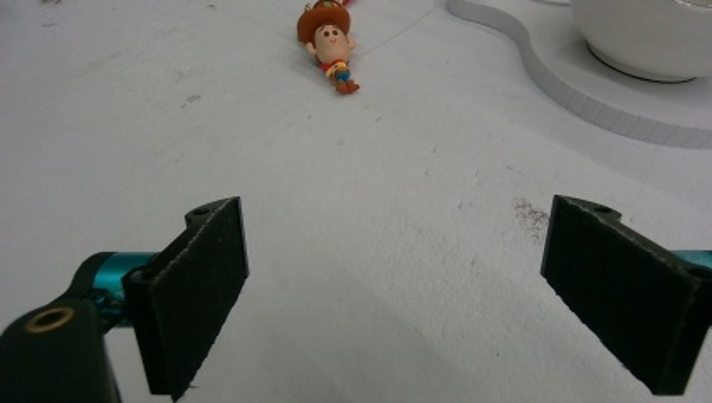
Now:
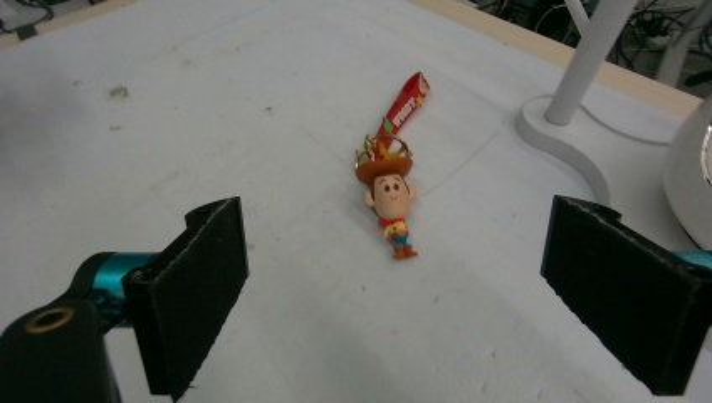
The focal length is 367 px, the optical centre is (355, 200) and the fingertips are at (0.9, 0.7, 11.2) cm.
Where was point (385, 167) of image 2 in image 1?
[325, 16]
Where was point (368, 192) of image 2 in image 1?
[310, 45]
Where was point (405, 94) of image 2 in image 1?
out of view
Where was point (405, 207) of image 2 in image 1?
[346, 52]
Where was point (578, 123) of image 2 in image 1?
out of view
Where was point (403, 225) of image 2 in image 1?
[345, 65]
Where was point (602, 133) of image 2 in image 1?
[521, 2]
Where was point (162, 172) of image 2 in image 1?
[102, 52]
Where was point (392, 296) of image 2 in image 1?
[337, 119]
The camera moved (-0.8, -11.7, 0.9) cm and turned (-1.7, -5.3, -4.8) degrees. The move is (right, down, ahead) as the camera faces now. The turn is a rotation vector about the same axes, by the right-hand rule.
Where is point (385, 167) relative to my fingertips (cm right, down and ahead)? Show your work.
Match in image 1: (325, 16)
Lens distortion: small
Without the rotation = (325, 16) rotated by (1.7, 5.3, 4.8) degrees = (375, 2)
Shift in y = 2 - 167 = -165 px
Pixels from centre = 2 - 200 = -198 px
Depth = (focal length × move down - pixels from centre × move ahead) / shift = (367 × (-11.7) - (-198) × 0.9) / (-165) = (-4293.9 - (-178.2)) / (-165) = -4115.7 / (-165) = 24.9 cm
Right of the camera = (x - centre x) × depth / focal length = (385 - 355) × 24.9 / 367 = 2.0 cm
Down from the camera = (y - centre y) × depth / focal length = (167 - 200) × 24.9 / 367 = -2.2 cm
Offset = (right, down, depth) - fingertips = (2.0, -2.2, 24.9) - (0.9, 0.7, 11.2) = (1.1, -2.9, 13.7) cm
Between the fingers? no
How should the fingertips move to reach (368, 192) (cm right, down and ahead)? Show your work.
Match in image 1: (310, 45)
Lens distortion: small
Without the rotation = (310, 45) rotated by (1.7, 5.3, 4.8) degrees = (357, 31)
Shift in y = 31 - 192 = -161 px
Pixels from centre = 31 - 200 = -169 px
Depth = (focal length × move down - pixels from centre × move ahead) / shift = (367 × (-11.7) - (-169) × 0.9) / (-161) = (-4293.9 - (-152.1)) / (-161) = -4141.8 / (-161) = 25.7 cm
Right of the camera = (x - centre x) × depth / focal length = (368 - 355) × 25.7 / 367 = 0.9 cm
Down from the camera = (y - centre y) × depth / focal length = (192 - 200) × 25.7 / 367 = -0.6 cm
Offset = (right, down, depth) - fingertips = (0.9, -0.6, 25.7) - (0.9, 0.7, 11.2) = (0.0, -1.3, 14.5) cm
Between the fingers? no
